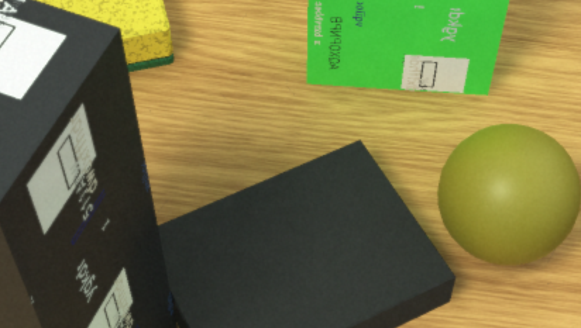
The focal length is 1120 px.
### Now determine: the spot at (547,114) or the box located at (0,204), which is farther from the camera?
The spot at (547,114)

### Say whether the ball located at (509,194) sits closer to the lens than the spot at (96,221) does. Answer yes or no.
No

### How far away from the viewer does the spot at (309,255) sit? A rough figure will do.
About 20 inches

### the depth at the spot at (519,47)? A rough figure will do.
About 25 inches

### Length of the straight line joining the ball located at (509,194) and the box located at (0,204)? A rough figure will do.
About 10 inches

### Camera distance of the spot at (371,313)? A rough figure will do.
About 20 inches

### If I drew a straight line from the spot at (309,255) to the spot at (96,221), how long would it be? A rough figure will do.
About 6 inches

### Of the two, the spot at (34,72) and the spot at (395,19), which one is farther back?
The spot at (395,19)

